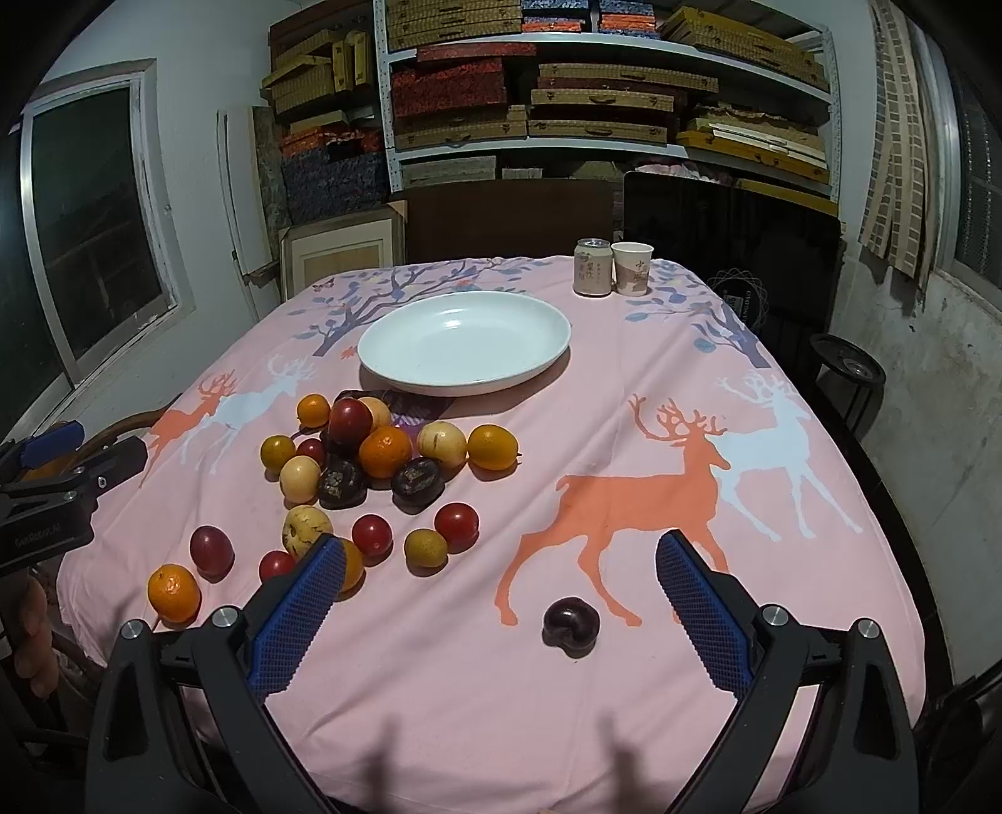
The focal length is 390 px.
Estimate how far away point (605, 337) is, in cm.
48.8
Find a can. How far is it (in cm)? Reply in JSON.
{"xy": [593, 252], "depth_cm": 56.3}
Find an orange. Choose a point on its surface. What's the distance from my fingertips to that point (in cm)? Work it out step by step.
Where the fingertips would meet: at (507, 533), depth ≈ 12.9 cm
Orange: at (384, 450), depth ≈ 29.9 cm
Forward = object depth - fingertip depth = 29.9 - 12.9 = 17.0 cm
Right of the fingertips ≈ -9.7 cm
Down from the fingertips ≈ -1.7 cm
Total distance = √(forward² + right² + down²) = √(17.0² + (-9.7)² + (-1.7)²) = 19.6 cm
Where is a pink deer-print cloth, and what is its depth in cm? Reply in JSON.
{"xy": [666, 419], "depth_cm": 35.4}
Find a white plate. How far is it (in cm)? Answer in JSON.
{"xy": [464, 343], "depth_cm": 48.3}
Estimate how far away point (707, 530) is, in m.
0.25
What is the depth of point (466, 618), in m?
0.21
